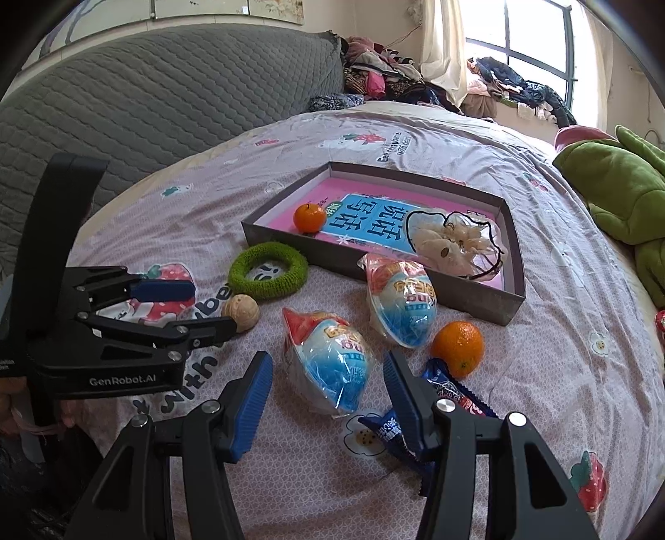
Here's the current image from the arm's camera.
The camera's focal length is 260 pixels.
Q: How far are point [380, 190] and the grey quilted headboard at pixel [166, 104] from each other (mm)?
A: Roughly 751 mm.
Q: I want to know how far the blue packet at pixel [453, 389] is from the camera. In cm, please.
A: I'd estimate 13.4 cm.
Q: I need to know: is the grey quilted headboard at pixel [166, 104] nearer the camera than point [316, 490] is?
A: No
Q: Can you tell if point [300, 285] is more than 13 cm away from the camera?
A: Yes
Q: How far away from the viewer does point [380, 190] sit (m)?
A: It's about 0.378 m away.
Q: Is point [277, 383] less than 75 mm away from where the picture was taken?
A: No
